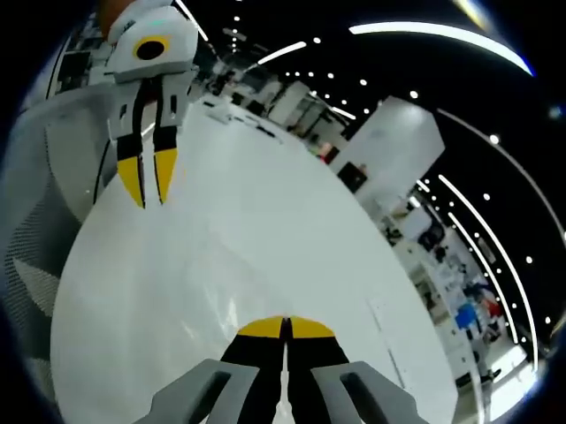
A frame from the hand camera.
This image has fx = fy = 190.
Depth to the surface at (246,145), please.
Answer:
671 mm
In this picture, how far from the camera is the surface at (312,247)?
Answer:
433 mm
Could you figure out which of the surface at (324,289) and the surface at (151,343) is farther away?
Answer:
The surface at (324,289)
distance camera the surface at (237,272)
Answer:
257 mm
How far off is the surface at (389,155) from whoever took this picture?
Answer:
2259 mm
What depth would a depth sensor at the camera report for the surface at (319,236)?
Answer:
498 mm
I need the actual distance from the surface at (389,155) to the surface at (151,343), not the on-screen one.
Answer:
2923 mm
